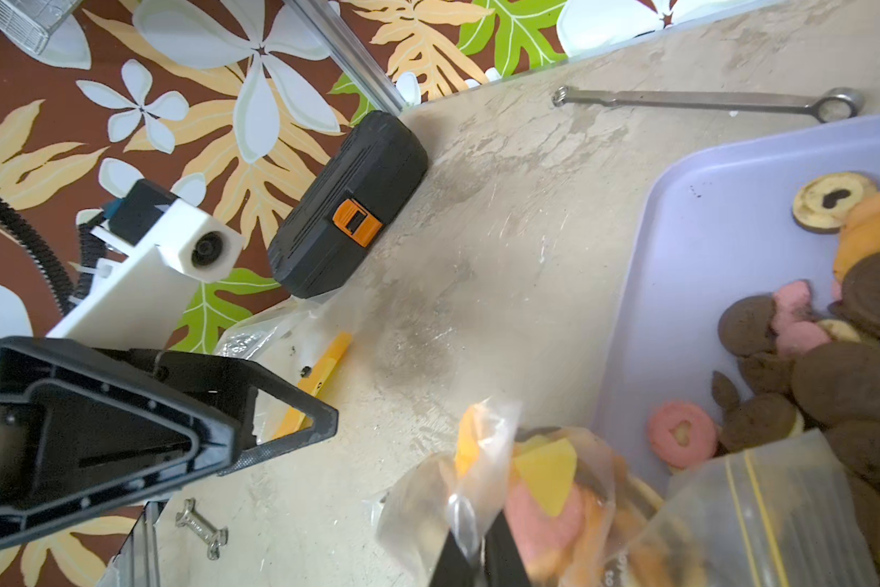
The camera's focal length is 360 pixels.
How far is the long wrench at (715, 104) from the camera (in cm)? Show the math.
Physical size ≈ 23.6 cm
Endpoints: (552, 103), (864, 105)
Size in the image = √((864 − 552)² + (105 − 103)²) = 312 px
Distance from the camera = focal length × physical size ÷ size in the image = 360 × 23.6 ÷ 312 = 27.2 cm
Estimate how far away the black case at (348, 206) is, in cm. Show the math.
Physical size ≈ 23.5 cm
Endpoints: (287, 289), (407, 128)
Size in the image = √((407 − 287)² + (289 − 128)²) = 201 px
Distance from the camera = focal length × physical size ÷ size in the image = 360 × 23.5 ÷ 201 = 42.1 cm
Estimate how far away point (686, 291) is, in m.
0.21
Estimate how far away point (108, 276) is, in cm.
16.4
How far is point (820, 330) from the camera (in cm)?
14.9
